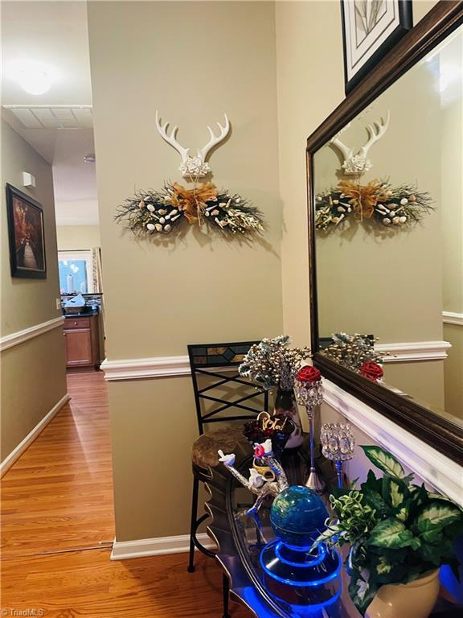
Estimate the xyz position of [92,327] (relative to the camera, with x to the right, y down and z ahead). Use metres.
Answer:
(-2.32, 0.31, 6.32)

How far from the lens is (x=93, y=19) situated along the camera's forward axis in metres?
1.89

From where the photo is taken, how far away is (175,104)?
1971 mm

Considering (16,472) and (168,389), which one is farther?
(16,472)

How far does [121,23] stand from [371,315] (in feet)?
6.28

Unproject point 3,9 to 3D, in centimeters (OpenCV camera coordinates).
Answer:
(-122, -161, 204)

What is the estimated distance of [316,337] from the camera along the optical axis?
63.1 inches

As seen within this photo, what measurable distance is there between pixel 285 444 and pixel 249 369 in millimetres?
306

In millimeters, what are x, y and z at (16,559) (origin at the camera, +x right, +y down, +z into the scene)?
(-1150, 1340, 2033)

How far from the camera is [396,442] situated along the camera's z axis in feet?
3.13

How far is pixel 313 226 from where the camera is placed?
5.14 feet

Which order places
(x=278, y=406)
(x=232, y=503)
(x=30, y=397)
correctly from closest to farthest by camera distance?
1. (x=232, y=503)
2. (x=278, y=406)
3. (x=30, y=397)

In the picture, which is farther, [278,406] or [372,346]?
[278,406]

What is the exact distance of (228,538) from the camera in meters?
0.97

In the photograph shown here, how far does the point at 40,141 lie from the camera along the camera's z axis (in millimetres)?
3734

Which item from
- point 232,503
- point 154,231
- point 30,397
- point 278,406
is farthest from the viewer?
point 30,397

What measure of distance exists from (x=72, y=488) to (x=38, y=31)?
2951 mm

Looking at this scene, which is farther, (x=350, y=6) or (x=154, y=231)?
(x=154, y=231)

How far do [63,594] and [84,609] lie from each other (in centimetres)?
16

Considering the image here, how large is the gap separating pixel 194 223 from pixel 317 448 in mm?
1243

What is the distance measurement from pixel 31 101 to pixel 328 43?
2657 mm

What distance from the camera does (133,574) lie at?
190cm

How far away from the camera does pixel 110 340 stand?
199 centimetres
